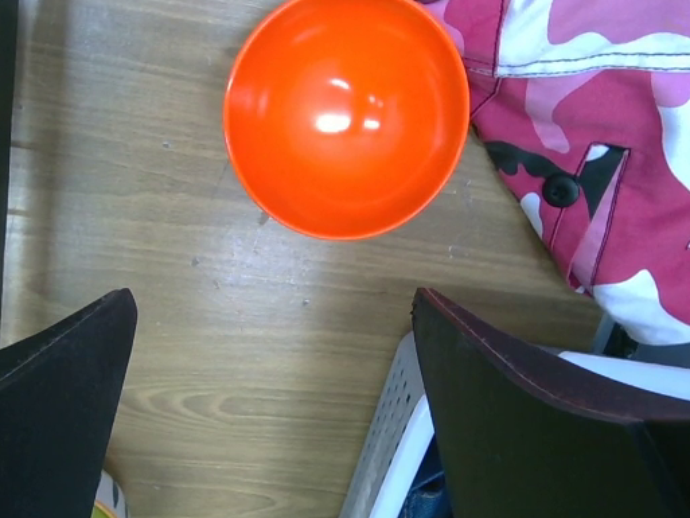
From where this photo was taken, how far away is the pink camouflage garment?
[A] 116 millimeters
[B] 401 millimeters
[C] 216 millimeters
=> C
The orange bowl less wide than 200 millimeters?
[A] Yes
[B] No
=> A
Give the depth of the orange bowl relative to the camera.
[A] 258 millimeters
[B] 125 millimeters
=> A
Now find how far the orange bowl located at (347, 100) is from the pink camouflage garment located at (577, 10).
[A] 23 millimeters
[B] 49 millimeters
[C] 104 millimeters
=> C
